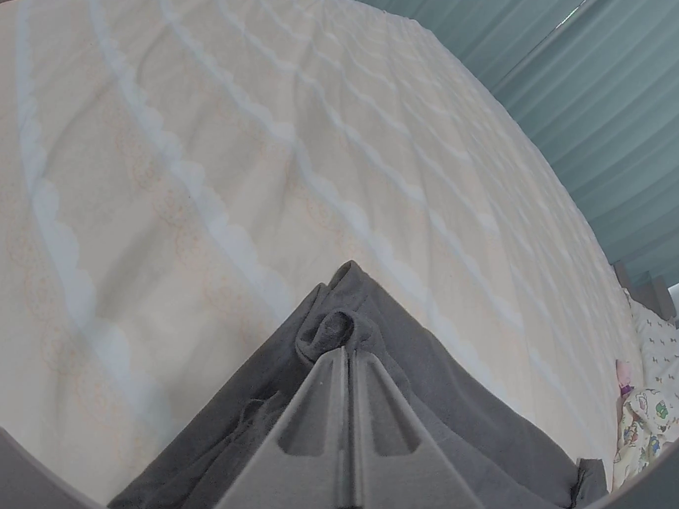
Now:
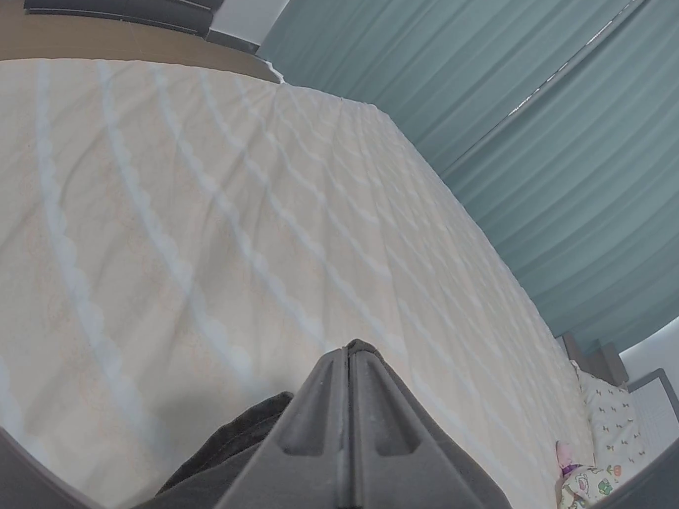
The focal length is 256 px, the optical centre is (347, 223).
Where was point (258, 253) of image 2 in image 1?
[349, 124]
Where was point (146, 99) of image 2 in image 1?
[204, 3]
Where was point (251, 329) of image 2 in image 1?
[360, 188]
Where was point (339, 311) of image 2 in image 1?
[435, 183]
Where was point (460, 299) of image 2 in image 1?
[531, 200]
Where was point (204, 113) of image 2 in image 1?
[263, 14]
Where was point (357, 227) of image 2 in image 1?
[431, 117]
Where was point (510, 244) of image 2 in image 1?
[564, 165]
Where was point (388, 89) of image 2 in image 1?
[425, 7]
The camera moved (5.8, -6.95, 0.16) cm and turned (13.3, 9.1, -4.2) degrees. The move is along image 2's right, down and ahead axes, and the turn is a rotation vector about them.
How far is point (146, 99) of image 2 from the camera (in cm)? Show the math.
Same point in image 1: (204, 3)
Lens distortion: too large to triangulate
Depth ≈ 24.9 cm
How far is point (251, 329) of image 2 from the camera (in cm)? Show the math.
Same point in image 1: (360, 188)
Lens distortion: too large to triangulate
Depth ≈ 19.6 cm
